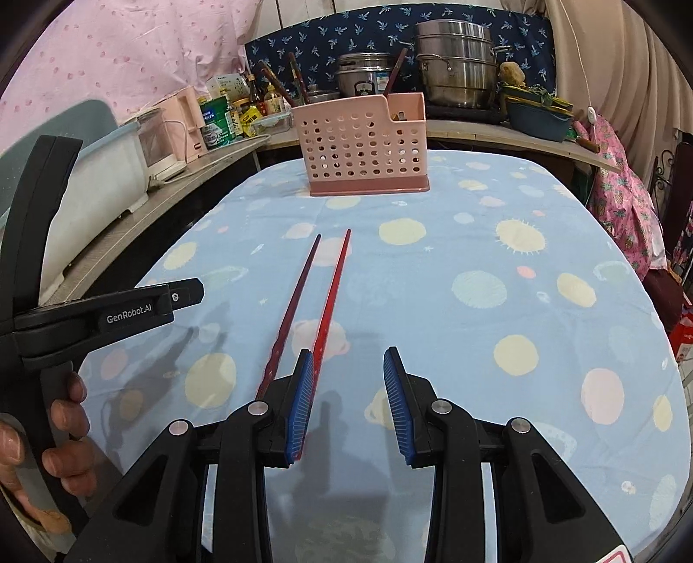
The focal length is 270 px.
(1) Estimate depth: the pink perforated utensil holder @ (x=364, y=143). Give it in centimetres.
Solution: 32 cm.
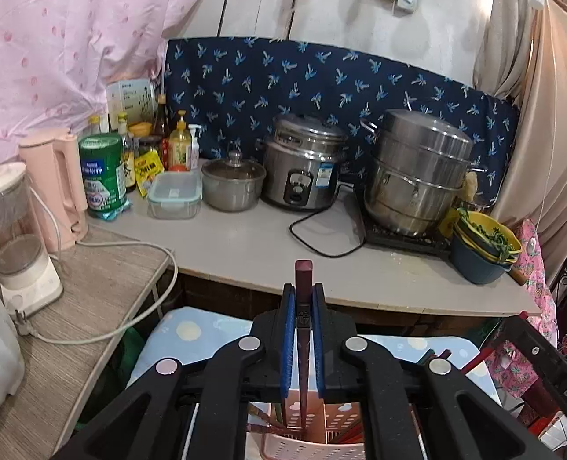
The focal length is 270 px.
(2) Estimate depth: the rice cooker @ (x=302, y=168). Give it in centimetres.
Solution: 72 cm.
